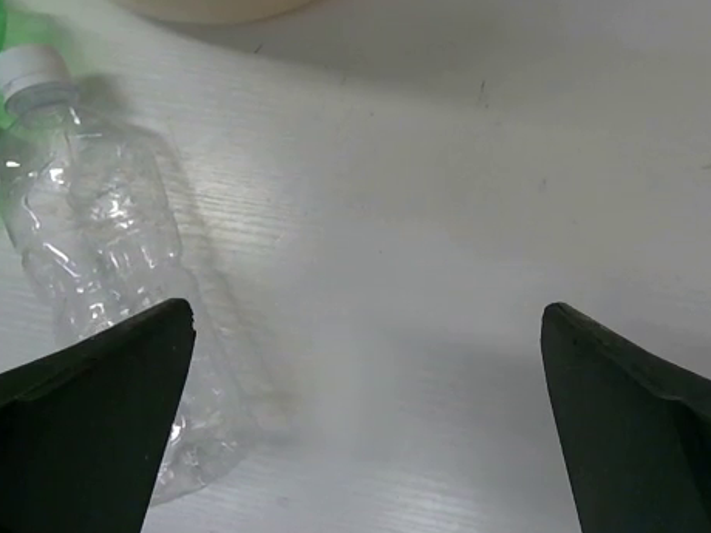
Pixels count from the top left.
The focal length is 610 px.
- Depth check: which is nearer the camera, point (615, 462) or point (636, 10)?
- Point (615, 462).
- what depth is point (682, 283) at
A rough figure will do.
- 30 centimeters.
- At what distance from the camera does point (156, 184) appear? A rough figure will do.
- 31 centimeters.
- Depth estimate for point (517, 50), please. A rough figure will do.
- 30 centimeters.
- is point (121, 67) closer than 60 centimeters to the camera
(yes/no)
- Yes.
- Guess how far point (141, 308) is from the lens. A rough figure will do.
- 31 centimeters.
